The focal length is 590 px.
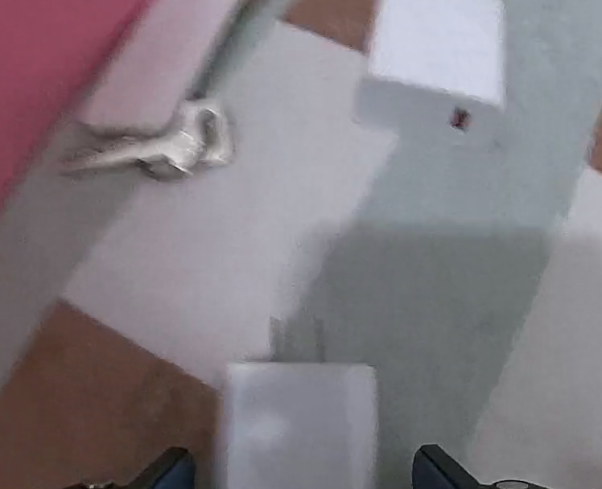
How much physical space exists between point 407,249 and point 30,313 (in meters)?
0.129

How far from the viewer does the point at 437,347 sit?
189 millimetres

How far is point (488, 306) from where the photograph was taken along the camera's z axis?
0.195m

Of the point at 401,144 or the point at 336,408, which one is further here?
the point at 401,144

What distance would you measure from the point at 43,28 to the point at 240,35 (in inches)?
3.20

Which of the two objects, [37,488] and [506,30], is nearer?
[37,488]

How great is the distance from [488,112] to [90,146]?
0.140 m

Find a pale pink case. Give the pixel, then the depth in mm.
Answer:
[172,49], 213 mm

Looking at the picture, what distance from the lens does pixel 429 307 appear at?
0.194 meters

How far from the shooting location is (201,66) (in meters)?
0.209

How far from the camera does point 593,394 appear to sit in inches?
7.22

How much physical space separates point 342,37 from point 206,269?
0.111 m

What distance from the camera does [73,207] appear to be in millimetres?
202

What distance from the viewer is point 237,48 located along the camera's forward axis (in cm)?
23.1

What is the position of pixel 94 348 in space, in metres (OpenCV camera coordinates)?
(-0.067, 0.033, 0.185)

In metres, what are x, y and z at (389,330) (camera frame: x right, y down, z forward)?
(0.029, 0.027, 0.191)

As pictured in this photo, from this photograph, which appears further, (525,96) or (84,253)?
(525,96)

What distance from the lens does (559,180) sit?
0.699ft

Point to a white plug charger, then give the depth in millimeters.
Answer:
(300, 437), 128 millimeters
